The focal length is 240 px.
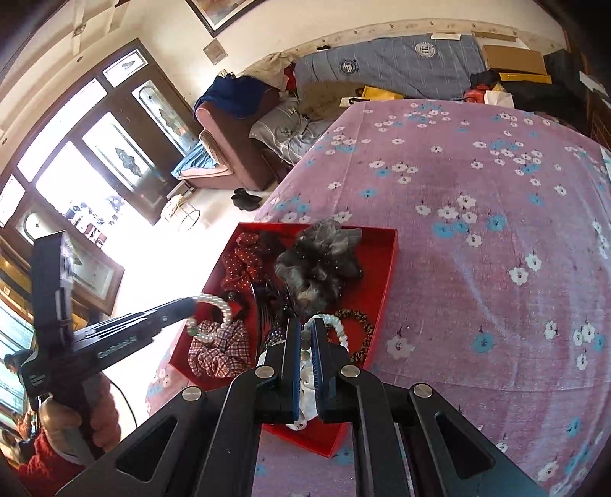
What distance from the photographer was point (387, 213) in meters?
0.30

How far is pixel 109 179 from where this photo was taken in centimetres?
222.7

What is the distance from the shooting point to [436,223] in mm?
261

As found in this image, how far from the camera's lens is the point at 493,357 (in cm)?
15.3

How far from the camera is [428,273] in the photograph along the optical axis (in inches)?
9.18

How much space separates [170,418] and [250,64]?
280.5cm

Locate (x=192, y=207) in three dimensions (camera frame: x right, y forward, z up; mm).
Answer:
(-1294, 2517, 667)

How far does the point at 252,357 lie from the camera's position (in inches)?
10.07

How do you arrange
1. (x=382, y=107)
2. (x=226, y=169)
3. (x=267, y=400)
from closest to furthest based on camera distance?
(x=267, y=400), (x=382, y=107), (x=226, y=169)

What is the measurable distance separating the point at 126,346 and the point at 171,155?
367.0cm

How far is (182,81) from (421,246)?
148.53 inches

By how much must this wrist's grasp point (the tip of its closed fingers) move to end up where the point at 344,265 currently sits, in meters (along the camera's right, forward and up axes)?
(0.041, 0.104, 0.035)

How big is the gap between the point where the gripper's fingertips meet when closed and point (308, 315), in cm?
10.8

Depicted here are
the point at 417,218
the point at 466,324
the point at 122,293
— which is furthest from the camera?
the point at 122,293

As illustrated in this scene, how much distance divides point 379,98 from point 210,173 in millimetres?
1660

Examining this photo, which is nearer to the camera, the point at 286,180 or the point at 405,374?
the point at 405,374

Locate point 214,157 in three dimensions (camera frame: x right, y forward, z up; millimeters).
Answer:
(-716, 1698, 871)

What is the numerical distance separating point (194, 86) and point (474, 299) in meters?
3.70

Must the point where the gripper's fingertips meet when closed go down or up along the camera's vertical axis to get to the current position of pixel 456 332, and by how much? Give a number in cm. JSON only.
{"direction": "down", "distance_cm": 3.1}

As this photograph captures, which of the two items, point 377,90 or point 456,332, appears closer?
point 456,332

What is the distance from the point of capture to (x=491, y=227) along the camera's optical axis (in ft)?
0.72

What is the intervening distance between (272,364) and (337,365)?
25 millimetres

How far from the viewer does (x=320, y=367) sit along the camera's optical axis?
0.08m

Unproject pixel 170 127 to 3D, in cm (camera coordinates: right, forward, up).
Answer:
(-195.2, 266.4, 202.8)

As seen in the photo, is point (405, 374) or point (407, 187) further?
point (407, 187)

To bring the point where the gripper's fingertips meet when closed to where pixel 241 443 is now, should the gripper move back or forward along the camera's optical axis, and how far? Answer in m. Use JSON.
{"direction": "back", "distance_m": 0.087}

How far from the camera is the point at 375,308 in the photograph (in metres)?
0.23
